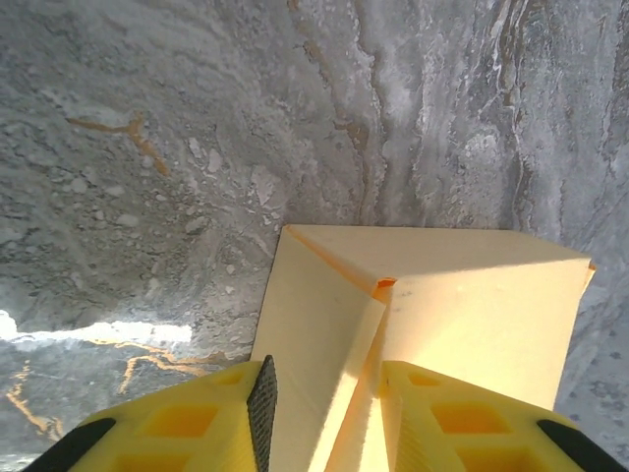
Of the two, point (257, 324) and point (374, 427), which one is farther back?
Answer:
Point (257, 324).
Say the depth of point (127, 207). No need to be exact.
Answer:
3 inches.
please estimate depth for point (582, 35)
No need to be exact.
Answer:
7 inches.
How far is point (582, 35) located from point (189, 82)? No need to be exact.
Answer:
7 inches.
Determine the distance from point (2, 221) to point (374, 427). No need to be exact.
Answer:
4 inches.
